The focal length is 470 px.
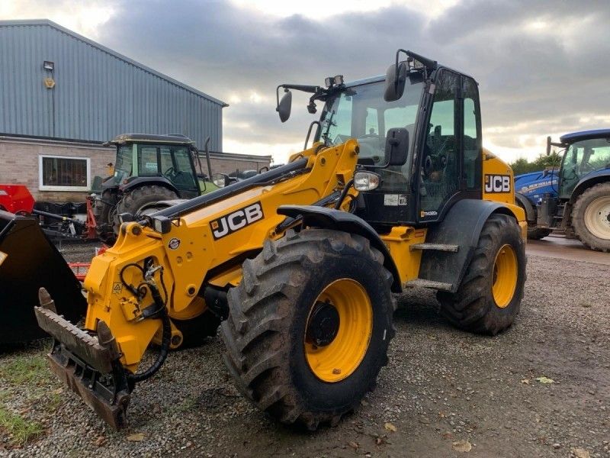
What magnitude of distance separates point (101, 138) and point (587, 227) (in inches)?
700

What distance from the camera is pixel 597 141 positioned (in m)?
11.8

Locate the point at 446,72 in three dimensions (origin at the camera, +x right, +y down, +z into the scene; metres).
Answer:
(1.41, -1.56, 4.72)

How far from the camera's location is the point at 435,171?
470 centimetres

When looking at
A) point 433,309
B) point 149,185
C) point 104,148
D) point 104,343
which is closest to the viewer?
point 104,343

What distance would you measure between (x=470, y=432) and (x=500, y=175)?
371 centimetres

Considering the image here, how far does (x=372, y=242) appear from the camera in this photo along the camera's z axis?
346 cm

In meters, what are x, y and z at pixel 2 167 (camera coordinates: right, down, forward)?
(-9.26, -1.88, 14.53)

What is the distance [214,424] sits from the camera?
3035 mm

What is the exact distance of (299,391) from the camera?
2775 millimetres

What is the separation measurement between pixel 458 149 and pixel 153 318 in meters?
3.54

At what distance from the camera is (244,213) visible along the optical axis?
142 inches

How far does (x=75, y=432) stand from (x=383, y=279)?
2.18 m

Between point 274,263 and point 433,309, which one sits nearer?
point 274,263

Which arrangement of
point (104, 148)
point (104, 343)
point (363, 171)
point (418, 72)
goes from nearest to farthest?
1. point (104, 343)
2. point (363, 171)
3. point (418, 72)
4. point (104, 148)

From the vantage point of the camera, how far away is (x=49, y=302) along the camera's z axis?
315 cm

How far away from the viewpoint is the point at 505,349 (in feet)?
14.7

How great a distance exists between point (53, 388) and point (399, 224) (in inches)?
125

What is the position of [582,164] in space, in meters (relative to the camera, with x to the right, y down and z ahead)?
(7.01, -1.63, 11.98)

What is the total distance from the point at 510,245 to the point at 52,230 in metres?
9.66

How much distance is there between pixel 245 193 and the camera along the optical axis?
3.72 metres

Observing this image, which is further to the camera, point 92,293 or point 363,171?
point 363,171

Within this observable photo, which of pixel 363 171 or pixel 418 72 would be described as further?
pixel 418 72
